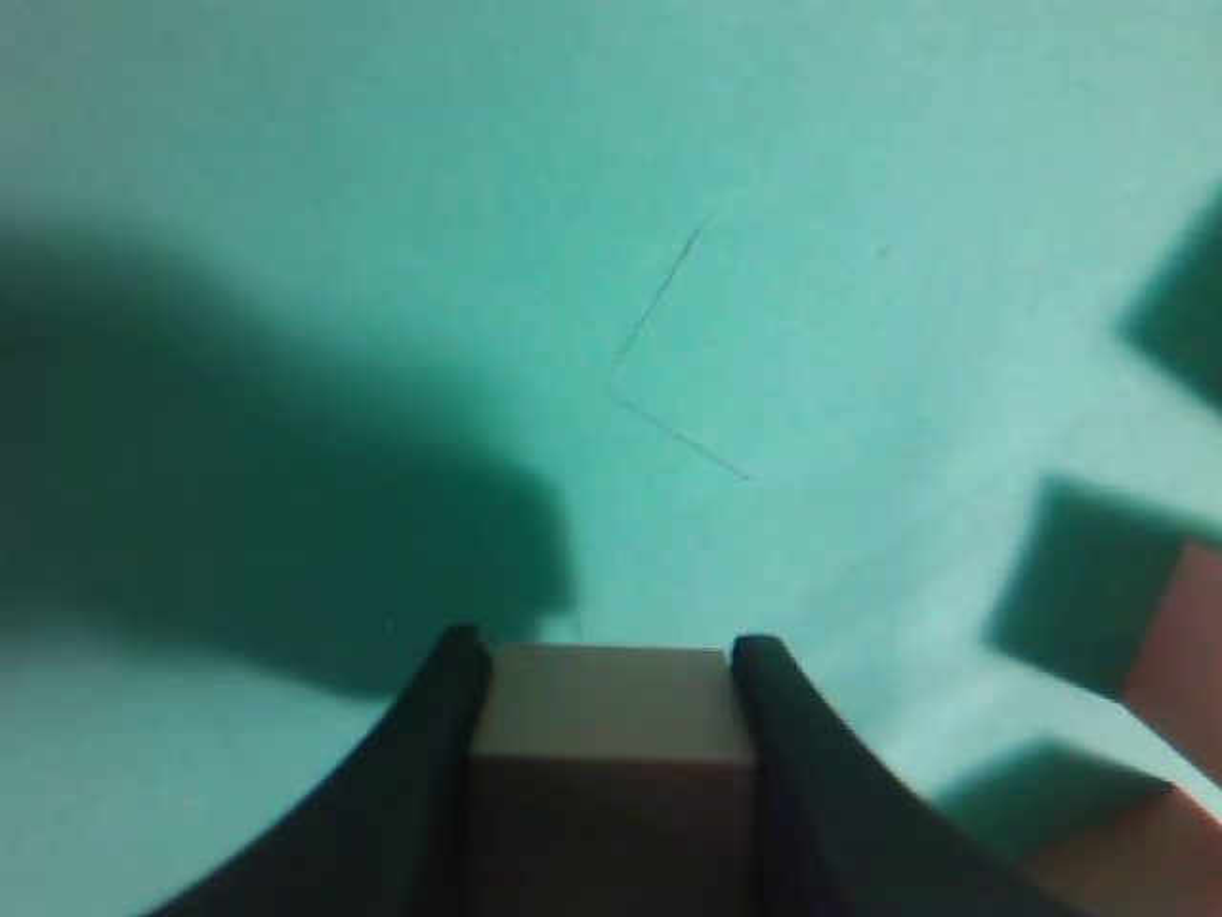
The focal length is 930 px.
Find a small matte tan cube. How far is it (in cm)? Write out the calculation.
Position in the image: (613, 755)
Edge pixels: (470, 780), (755, 780)
Apparent size = 755 - 470 = 285 px
Actual size ≈ 2.7 cm
Distance = focal length · actual size / apparent size = 930 · 2.7 / 285 = 8.8 cm
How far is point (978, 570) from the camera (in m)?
0.15
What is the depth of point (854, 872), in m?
0.07
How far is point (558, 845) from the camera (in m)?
0.09
